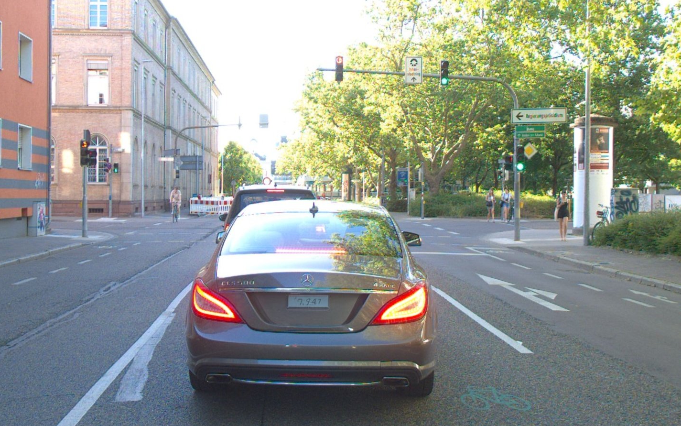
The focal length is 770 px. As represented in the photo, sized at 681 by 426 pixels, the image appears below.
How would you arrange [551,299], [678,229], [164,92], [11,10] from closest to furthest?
1. [551,299]
2. [678,229]
3. [11,10]
4. [164,92]

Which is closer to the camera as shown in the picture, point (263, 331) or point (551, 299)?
point (263, 331)

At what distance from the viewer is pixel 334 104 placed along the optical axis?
241 ft

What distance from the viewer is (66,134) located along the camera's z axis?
1702 inches

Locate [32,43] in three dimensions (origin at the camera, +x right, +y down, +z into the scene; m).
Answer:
(-10.15, -5.33, 24.86)

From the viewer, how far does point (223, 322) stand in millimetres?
5035

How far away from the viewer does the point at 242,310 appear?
197 inches

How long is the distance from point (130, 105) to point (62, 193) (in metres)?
6.16

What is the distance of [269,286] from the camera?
498 cm

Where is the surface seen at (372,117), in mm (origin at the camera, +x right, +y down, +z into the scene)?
(2678, -7758, 65692)

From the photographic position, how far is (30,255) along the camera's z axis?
1830 cm

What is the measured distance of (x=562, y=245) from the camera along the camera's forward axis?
75.1 feet

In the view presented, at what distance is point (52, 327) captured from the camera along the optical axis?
353 inches

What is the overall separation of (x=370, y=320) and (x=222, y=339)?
970mm

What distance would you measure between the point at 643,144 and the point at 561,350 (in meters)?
47.6

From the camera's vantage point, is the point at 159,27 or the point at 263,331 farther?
the point at 159,27

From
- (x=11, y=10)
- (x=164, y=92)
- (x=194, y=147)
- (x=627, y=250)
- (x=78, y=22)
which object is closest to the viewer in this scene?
(x=627, y=250)

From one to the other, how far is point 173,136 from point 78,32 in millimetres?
15707

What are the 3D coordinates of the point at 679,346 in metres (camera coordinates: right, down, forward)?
(3.53, 1.32, 8.27)

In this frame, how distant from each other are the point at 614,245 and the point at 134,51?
31133mm

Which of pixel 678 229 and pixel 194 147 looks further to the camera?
pixel 194 147

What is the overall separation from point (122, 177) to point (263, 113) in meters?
9.57

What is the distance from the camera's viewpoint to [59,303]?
1083cm
